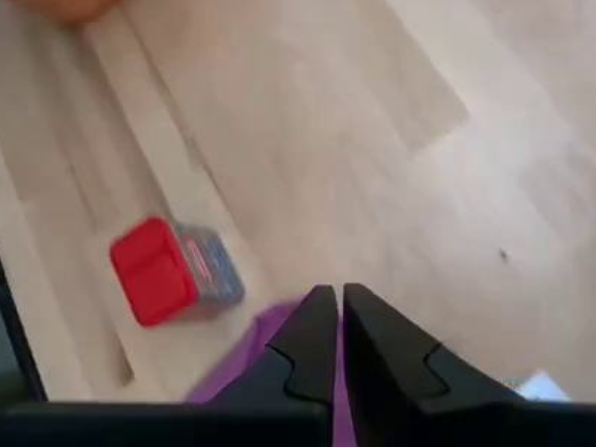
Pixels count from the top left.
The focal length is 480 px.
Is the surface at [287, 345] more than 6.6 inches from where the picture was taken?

No

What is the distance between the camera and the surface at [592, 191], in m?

About 0.303 metres.

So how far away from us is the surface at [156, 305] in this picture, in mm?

The camera is 296 millimetres from the surface at [156, 305].

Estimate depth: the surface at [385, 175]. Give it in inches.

It's 13.6 inches away.

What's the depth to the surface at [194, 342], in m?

Its depth is about 0.376 metres.

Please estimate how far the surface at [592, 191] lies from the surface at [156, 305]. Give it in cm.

My estimate is 28.2 centimetres.

